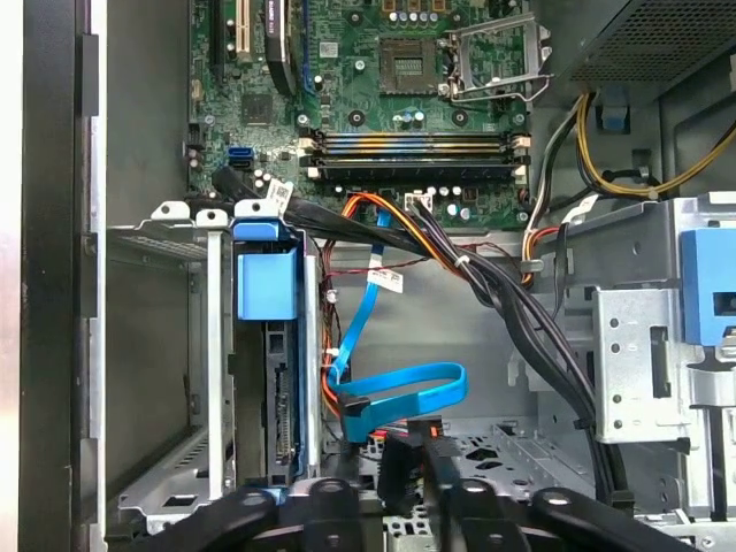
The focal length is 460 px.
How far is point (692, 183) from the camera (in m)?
0.31
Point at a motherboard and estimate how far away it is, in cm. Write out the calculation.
Pixel: (320, 94)
Opposite edges: (191, 115), (526, 115)
Size in the image = 526 - 191 = 335 px
Actual size ≈ 24.1 cm
Distance = focal length × actual size / size in the image = 460 × 24.1 / 335 = 33.1 cm
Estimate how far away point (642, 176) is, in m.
0.34
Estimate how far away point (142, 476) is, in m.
0.21
